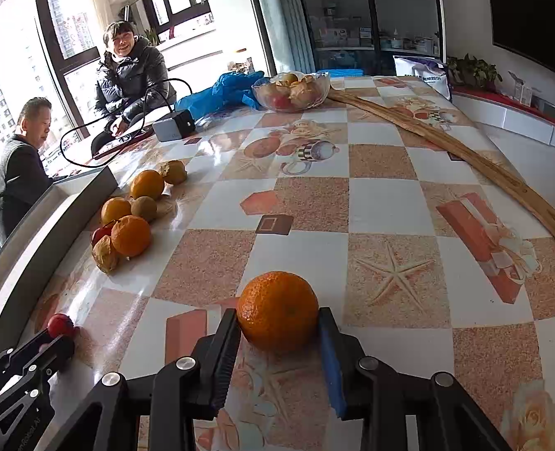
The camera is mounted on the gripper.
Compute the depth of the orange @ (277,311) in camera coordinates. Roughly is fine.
10 cm
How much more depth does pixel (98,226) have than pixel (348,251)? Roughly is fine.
9 cm
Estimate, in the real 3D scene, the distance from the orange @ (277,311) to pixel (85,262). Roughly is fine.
22 cm
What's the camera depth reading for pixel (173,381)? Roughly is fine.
6 cm
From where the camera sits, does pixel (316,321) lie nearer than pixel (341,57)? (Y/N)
Y
